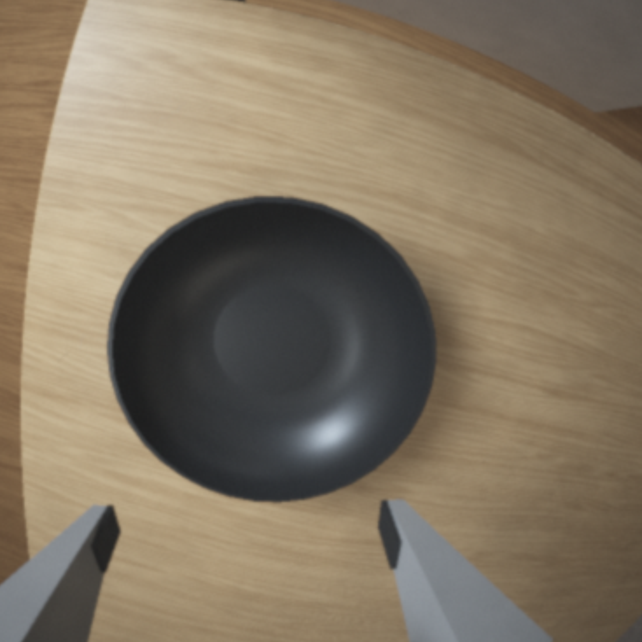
Question: Would you say the spot at pixel (595, 593) or the bowl at (272, 348) is farther from the camera?
Answer: spot at pixel (595, 593)

Question: What's the z-distance of the spot at pixel (203, 397) from the camera? (in mm) Roughly is fine. Digits only.
Answer: 272

Question: How far back from the lens is the spot at pixel (102, 254)? (in mm) Roughly is fine. Digits only.
Answer: 249

Question: Depth check: is the spot at pixel (345, 88) in front of the spot at pixel (23, 259) from the camera's point of view?
Answer: Yep

Question: What's the range from the camera to the spot at pixel (121, 35)? (in mm) Roughly is fine. Digits only.
Answer: 210

Question: Compute the depth of the spot at pixel (188, 357) in camera coordinates. (in mm) Roughly is fine. Digits only.
Answer: 266

